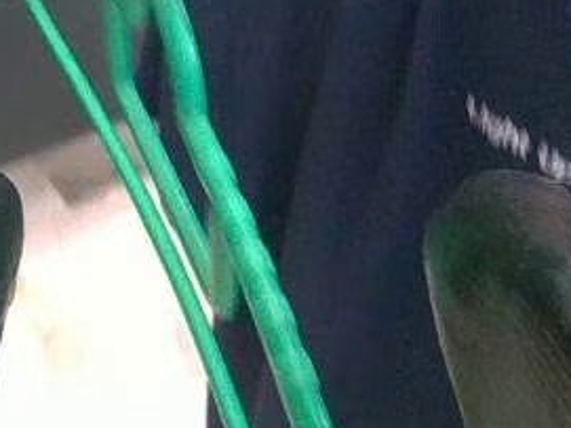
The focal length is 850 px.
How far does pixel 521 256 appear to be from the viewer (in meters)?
0.09

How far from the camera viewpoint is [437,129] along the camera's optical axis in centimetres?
34.2

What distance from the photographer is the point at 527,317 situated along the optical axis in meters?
0.08

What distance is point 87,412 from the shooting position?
90.8 cm

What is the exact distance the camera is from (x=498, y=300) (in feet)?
0.29

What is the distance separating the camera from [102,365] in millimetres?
946

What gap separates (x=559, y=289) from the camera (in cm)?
7.9

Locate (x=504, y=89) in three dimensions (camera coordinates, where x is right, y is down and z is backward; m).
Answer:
(0.077, -0.044, -0.313)

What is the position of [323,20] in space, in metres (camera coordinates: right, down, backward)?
(0.015, -0.079, -0.347)

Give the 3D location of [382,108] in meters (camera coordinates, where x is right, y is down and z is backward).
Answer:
(0.039, -0.043, -0.358)

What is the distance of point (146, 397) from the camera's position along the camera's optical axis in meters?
0.93

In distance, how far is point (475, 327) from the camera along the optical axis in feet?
0.31
